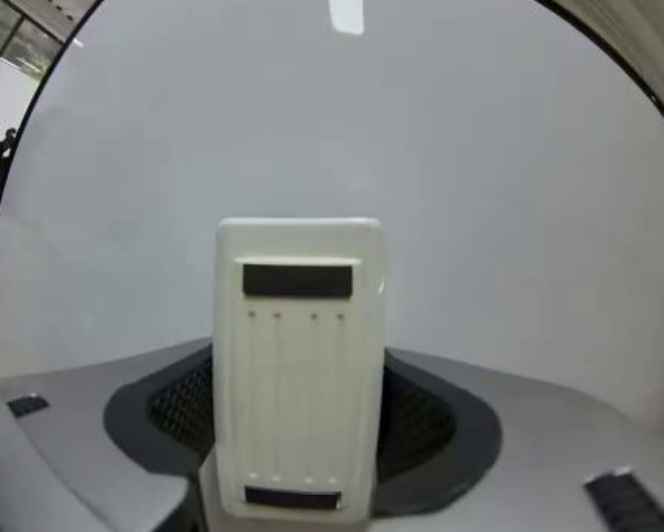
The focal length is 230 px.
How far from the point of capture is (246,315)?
7.1 cm

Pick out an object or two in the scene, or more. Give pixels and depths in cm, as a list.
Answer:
- eraser [299, 363]: 7.3 cm

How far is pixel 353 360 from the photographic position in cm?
7.6

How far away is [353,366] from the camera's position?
0.076 meters

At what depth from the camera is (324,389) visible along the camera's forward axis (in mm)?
75

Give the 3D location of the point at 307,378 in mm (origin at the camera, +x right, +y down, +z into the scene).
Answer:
(-7, 36, 74)

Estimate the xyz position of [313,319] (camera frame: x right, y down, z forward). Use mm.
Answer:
(-6, 17, 73)

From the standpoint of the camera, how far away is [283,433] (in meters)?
0.076

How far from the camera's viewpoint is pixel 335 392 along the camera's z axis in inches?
2.96

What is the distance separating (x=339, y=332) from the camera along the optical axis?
7.5 centimetres

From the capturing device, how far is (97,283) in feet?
0.352
